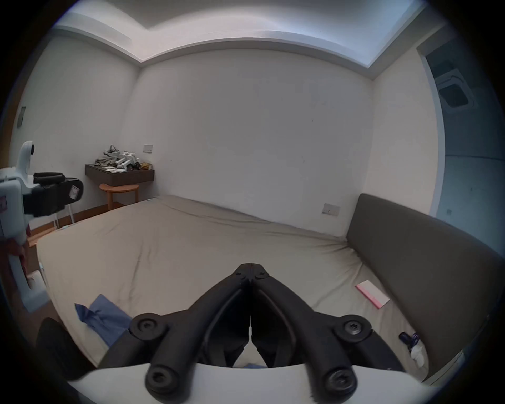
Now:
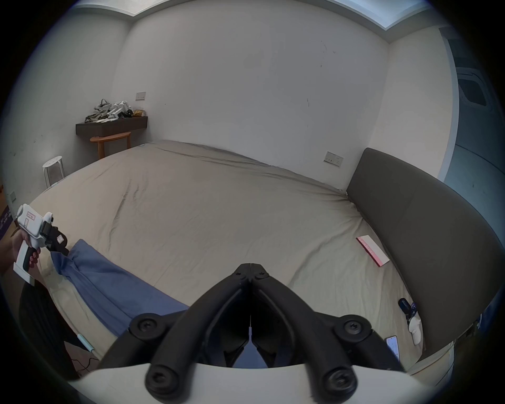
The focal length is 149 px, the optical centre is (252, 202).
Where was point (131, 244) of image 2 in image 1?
[150, 305]
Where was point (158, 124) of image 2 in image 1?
[165, 179]
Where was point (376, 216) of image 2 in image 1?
[374, 259]
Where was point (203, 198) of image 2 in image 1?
[211, 263]
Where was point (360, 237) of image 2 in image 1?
[359, 284]
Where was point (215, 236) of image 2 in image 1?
hidden
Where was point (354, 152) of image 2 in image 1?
[349, 200]
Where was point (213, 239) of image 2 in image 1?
hidden
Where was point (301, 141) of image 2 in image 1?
[299, 196]
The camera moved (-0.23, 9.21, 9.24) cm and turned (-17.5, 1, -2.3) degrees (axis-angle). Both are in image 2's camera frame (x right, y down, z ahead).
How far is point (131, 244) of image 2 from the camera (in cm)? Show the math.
Match in image 1: (150, 305)
Lens distortion: too large to triangulate
Depth: about 33.7 cm
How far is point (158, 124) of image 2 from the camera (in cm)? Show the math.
Match in image 1: (165, 179)
Lens distortion: too large to triangulate
Depth: about 127.6 cm
